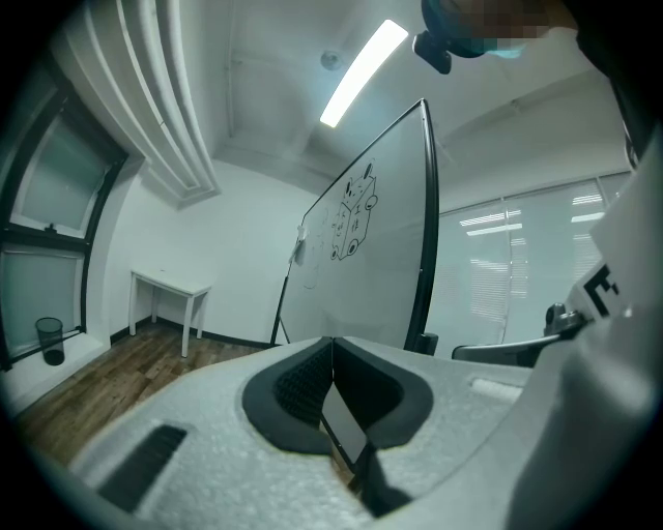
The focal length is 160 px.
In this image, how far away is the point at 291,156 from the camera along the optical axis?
2.436 m

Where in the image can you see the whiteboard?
(364, 258)

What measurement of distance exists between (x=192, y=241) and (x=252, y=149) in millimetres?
1787

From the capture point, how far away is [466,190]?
5.261 ft

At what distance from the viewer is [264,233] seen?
213.6 cm

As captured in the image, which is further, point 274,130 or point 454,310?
point 274,130

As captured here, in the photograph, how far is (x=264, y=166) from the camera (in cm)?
223.9

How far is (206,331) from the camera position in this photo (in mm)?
1740

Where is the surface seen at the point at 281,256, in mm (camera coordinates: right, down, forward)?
(-736, -90, 2224)

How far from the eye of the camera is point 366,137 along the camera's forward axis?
215.8cm

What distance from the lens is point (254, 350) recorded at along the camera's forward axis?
1906 mm

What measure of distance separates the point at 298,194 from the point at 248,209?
82.5cm

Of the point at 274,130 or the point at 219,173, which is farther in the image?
the point at 274,130

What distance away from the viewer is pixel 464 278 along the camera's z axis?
1.477 metres

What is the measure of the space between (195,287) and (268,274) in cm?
96.5

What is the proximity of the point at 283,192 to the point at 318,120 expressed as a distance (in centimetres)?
122.4

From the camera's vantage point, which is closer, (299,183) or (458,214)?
(458,214)

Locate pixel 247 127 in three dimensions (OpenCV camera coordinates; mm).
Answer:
(-1487, -2375, 2043)
